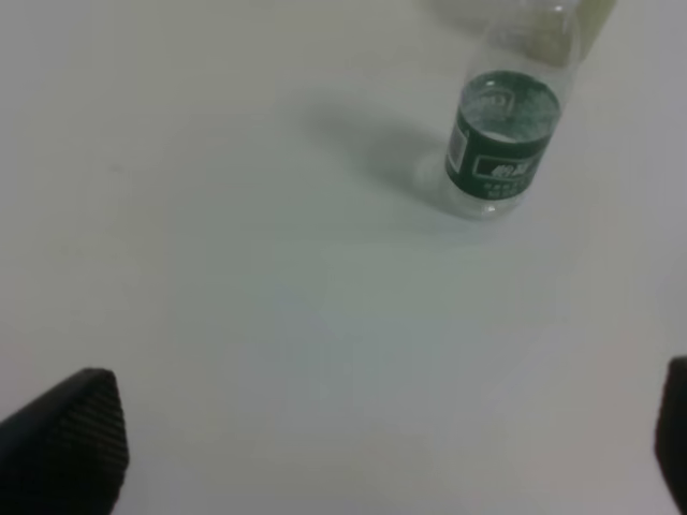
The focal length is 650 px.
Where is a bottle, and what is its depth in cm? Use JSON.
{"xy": [521, 75], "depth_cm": 31.7}
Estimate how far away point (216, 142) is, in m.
0.428
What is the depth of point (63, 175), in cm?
40.2
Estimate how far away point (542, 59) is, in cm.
31.3
